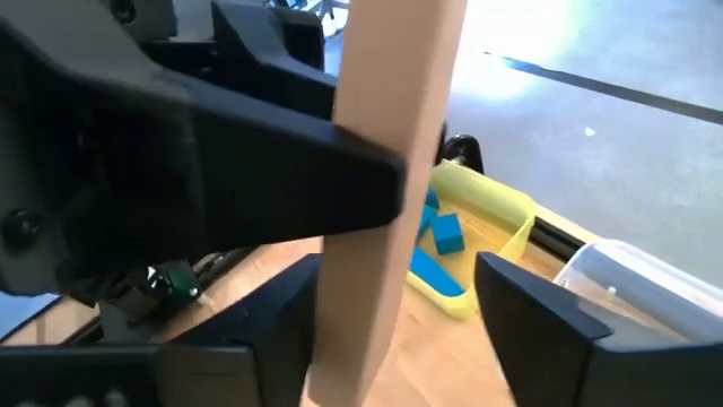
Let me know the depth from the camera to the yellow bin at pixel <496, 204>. About 15.0 inches from the camera.
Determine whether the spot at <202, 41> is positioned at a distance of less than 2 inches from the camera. No
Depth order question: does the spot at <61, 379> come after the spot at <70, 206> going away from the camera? No
